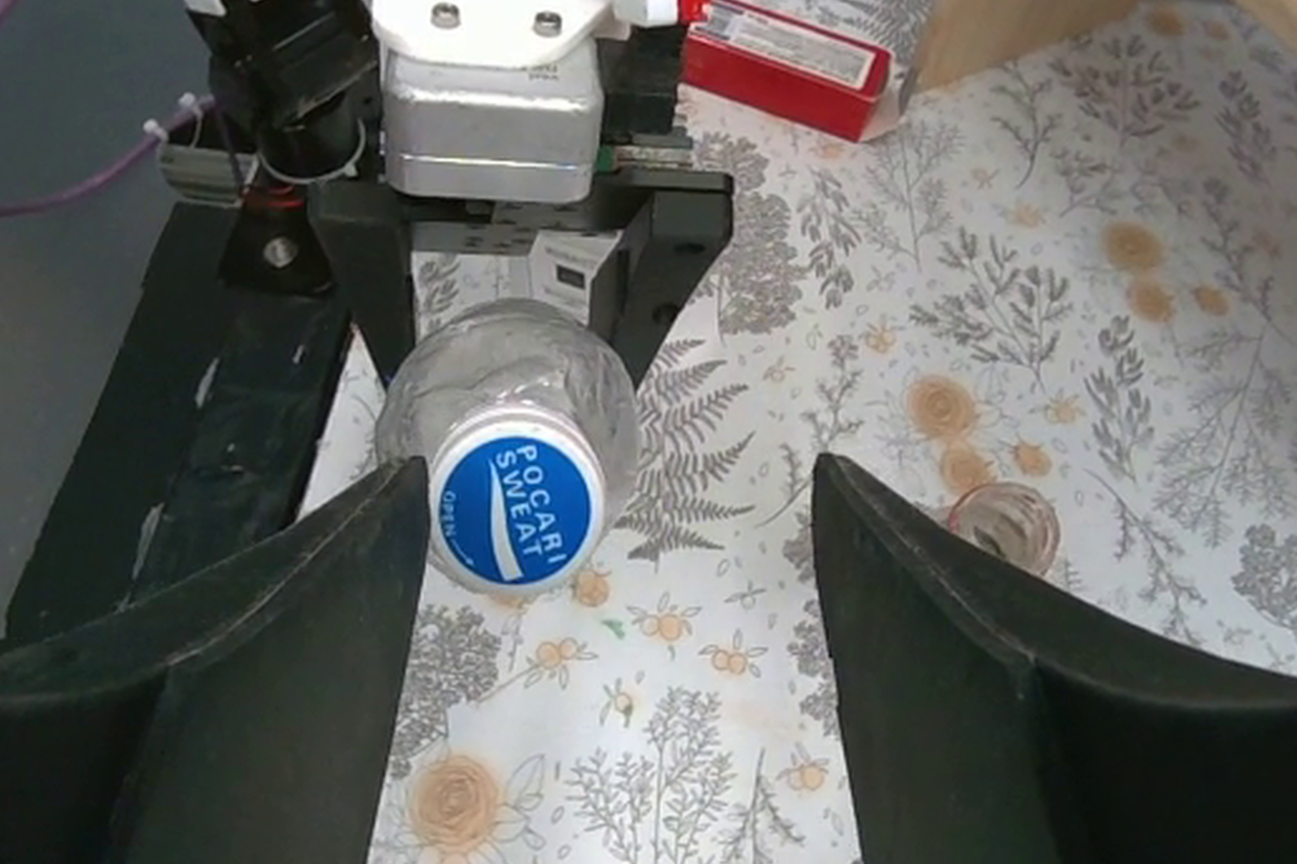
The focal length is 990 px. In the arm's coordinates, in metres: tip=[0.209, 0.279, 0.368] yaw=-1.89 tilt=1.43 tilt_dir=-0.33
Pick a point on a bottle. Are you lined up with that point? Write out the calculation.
Bottle: at (517, 406)
Going straight down, the gripper lands at: (582, 809)
Error right in the picture ≈ -0.016 m
Error up in the picture ≈ 0.015 m
Picture right, in the arm's axes = (cos(yaw), sin(yaw)) = (cos(-1.89), sin(-1.89)) = (-0.314, -0.949)
Picture up, in the arm's axes = (-sin(yaw), cos(yaw)) = (0.949, -0.314)
Move = error right * picture right + error up * picture up = -0.016 * (-0.314, -0.949) + 0.015 * (0.949, -0.314) = (0.019, 0.010) m
Target = tip + move = (0.209, 0.279) + (0.019, 0.010) = (0.228, 0.289) m
Length of the move = sqrt(0.019^2 + 0.010^2) = 0.021 m
Lined up (within 0.02 m)? 0.021 >= 0.02, so no
